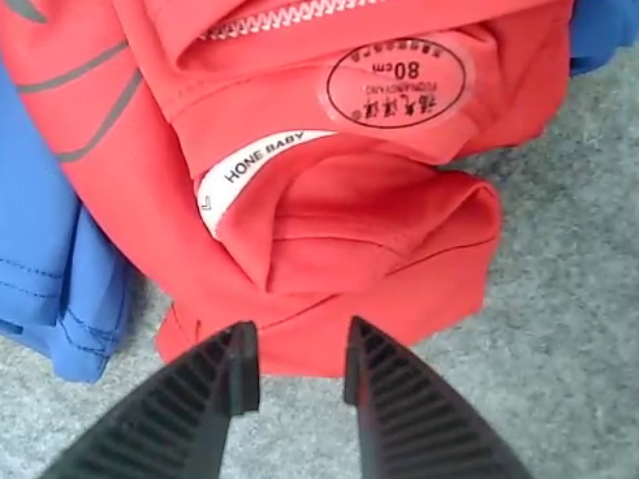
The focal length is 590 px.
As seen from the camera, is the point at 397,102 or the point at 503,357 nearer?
the point at 397,102

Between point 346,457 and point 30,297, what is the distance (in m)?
0.119

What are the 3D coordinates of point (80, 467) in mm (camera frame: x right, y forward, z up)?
(-35, 86, -34)

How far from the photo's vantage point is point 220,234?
14.8 cm

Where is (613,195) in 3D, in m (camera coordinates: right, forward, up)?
(0.092, 0.192, 0.014)

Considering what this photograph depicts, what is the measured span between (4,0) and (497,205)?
136 mm

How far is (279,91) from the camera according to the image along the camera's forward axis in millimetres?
134

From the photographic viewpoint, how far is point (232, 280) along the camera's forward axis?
5.98 inches

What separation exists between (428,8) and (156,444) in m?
0.102

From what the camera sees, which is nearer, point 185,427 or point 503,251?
point 185,427

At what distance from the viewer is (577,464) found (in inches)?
9.12

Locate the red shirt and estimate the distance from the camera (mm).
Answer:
(374, 190), 167 mm

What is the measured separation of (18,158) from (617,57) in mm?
169

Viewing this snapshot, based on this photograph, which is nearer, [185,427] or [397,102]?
[185,427]

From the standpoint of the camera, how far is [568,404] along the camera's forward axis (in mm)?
220

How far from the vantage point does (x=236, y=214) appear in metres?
0.146

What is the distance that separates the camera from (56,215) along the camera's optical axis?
0.512 feet

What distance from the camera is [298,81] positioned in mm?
133
